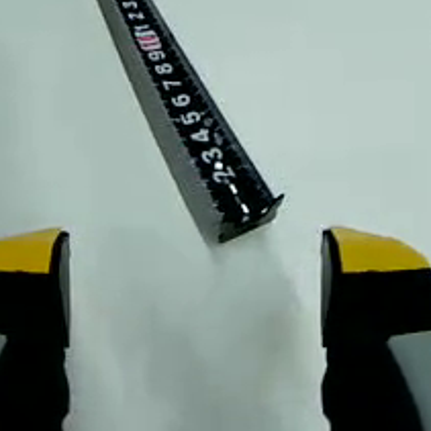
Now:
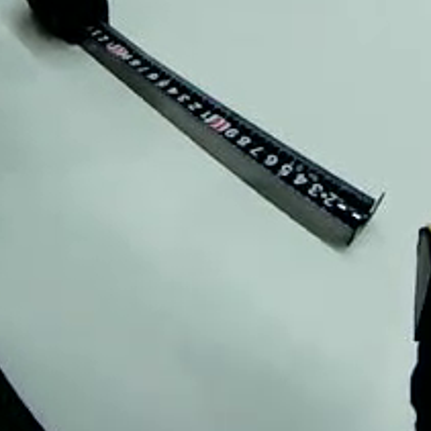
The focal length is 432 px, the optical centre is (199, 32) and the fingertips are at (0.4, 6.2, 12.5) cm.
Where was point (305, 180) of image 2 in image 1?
[206, 139]
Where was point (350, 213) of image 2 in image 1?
[238, 201]
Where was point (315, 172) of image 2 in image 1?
[223, 134]
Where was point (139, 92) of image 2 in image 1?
out of view
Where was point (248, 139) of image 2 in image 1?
[169, 69]
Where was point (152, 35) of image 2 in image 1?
out of view
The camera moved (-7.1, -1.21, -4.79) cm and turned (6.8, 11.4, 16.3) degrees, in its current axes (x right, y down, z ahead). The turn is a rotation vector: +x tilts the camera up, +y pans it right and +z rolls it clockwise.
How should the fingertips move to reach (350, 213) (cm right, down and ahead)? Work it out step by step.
In image 1: (238, 201)
Lens distortion: too large to triangulate
Estimated depth: about 19.1 cm
Right of the camera: about 7.4 cm
Down from the camera: about 8.9 cm
Offset = (right, down, depth) - fingertips = (7.4, 8.9, 19.1) - (0.4, 6.2, 12.5) = (7.0, 2.7, 6.6) cm
Is that point where the fingertips would close? no
